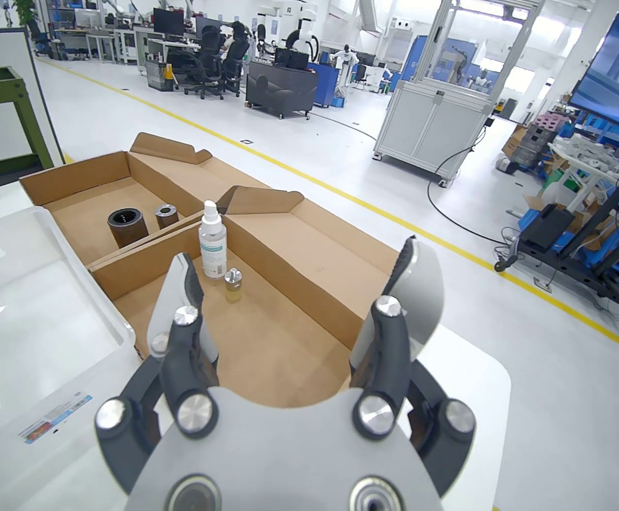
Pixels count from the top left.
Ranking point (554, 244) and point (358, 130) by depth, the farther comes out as point (358, 130).
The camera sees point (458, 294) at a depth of five feet.
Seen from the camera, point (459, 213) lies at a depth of seven feet.
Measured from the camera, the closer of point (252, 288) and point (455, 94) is point (252, 288).
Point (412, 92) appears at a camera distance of eight feet.
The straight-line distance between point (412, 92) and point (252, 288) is nine feet.
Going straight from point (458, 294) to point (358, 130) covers ten feet.
